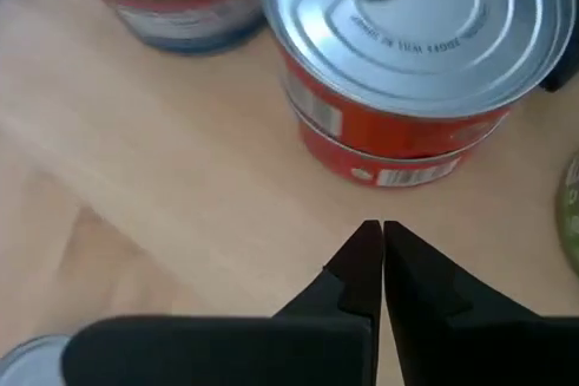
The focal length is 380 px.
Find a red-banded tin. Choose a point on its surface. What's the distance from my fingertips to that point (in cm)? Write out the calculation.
Where the fingertips would meet: pixel (380, 244), depth ≈ 11.0 cm
Red-banded tin: pixel (421, 43), depth ≈ 9.9 cm
Ahead = object depth - fingertip depth = 9.9 - 11.0 = -1.1 cm
Right of the fingertips ≈ 1.0 cm
Down from the fingertips ≈ -5.4 cm
Straight-line distance = √(ahead² + right² + down²) = √((-1.1)² + 1.0² + (-5.4)²) = 5.6 cm
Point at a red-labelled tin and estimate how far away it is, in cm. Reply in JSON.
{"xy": [374, 171], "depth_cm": 12.8}
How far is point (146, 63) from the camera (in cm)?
17.0
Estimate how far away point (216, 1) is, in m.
0.14
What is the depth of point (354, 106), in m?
0.10
